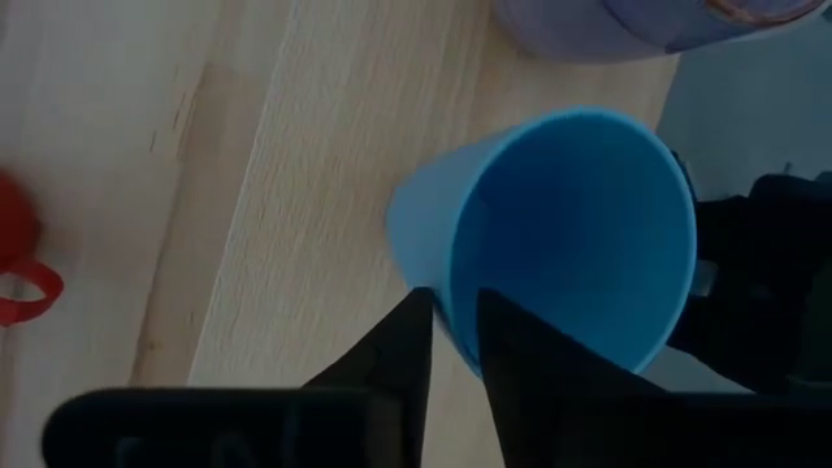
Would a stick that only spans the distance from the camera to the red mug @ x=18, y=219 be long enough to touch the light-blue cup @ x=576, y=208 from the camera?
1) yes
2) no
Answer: 1
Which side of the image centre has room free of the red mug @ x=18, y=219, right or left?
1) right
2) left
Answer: 1
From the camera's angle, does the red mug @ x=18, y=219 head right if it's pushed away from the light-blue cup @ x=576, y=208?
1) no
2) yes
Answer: 1
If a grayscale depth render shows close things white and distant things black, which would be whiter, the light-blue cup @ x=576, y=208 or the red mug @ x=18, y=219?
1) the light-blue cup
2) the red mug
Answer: 1
